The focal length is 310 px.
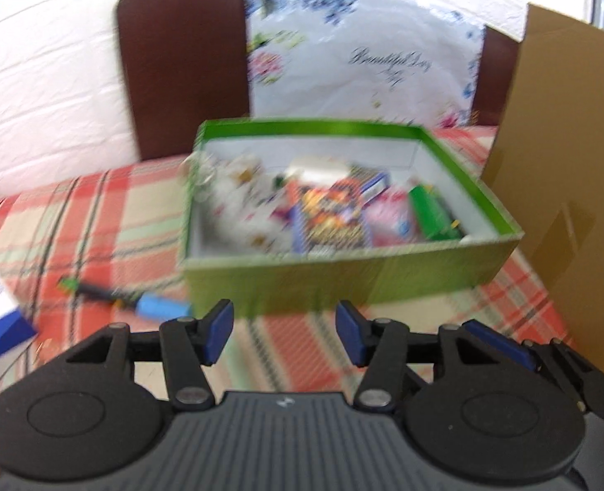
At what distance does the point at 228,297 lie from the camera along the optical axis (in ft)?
0.665

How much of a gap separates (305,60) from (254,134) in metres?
0.155

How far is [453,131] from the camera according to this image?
540mm

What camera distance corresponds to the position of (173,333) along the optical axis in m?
0.089

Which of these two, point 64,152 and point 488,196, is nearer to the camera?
point 488,196

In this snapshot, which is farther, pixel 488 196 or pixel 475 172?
pixel 475 172

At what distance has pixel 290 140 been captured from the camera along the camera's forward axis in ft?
1.140

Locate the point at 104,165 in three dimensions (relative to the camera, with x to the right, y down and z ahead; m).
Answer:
(-0.298, -0.120, 0.386)

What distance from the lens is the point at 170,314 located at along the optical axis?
0.689 feet

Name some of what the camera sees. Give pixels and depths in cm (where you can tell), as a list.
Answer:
- green box (345, 273): 20.4 cm
- floral cloth (358, 62): 40.9 cm
- small green carton (430, 211): 26.5 cm
- blue-tipped pen (143, 301): 21.2 cm
- tall cardboard sheet (565, 182)
- red plaid tablecloth (85, 223): 28.8 cm

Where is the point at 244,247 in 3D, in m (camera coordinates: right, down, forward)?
(-0.046, 0.002, 0.245)

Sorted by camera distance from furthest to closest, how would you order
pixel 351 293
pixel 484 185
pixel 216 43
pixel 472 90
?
1. pixel 472 90
2. pixel 484 185
3. pixel 216 43
4. pixel 351 293

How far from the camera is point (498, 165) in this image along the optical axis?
12.79 inches

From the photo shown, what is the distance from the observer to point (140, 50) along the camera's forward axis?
0.962 ft

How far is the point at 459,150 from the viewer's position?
1.550 feet

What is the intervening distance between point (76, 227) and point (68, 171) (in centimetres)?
15.8

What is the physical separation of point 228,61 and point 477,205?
34.8cm

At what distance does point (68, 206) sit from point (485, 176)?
54.4 cm
